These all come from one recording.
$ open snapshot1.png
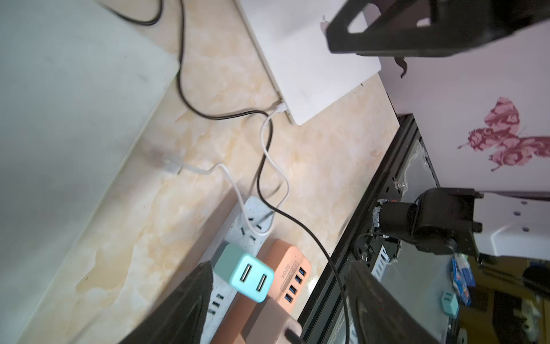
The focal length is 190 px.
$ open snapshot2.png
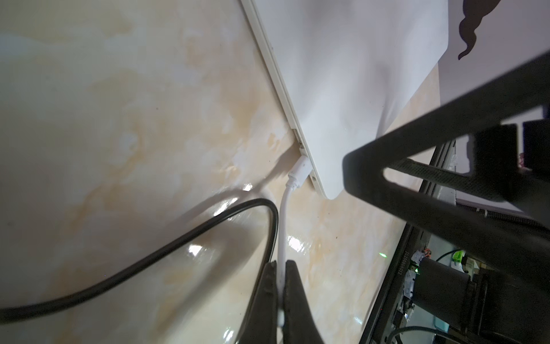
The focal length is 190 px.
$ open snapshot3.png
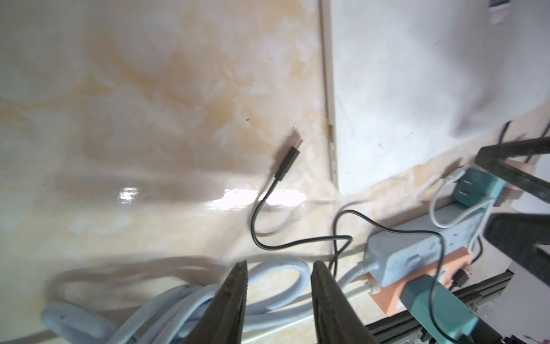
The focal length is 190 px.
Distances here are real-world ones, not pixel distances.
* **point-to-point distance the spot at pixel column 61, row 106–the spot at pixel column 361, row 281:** 274 millimeters.
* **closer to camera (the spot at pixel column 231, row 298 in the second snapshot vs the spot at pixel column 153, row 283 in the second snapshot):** The spot at pixel column 153, row 283 in the second snapshot.
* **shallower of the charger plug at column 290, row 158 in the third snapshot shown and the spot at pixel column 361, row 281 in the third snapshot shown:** The charger plug at column 290, row 158 in the third snapshot shown.
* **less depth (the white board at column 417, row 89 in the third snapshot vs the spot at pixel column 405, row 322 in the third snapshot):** The white board at column 417, row 89 in the third snapshot.
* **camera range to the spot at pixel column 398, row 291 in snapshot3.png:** 202 millimeters.
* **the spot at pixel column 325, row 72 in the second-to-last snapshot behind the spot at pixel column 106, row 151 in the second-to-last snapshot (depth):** 51 millimeters.
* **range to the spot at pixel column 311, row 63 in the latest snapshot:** 115 millimeters.
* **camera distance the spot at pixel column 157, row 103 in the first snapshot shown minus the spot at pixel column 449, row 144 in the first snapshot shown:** -360 millimeters.
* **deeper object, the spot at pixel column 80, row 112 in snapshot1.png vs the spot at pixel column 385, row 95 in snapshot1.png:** The spot at pixel column 385, row 95 in snapshot1.png.
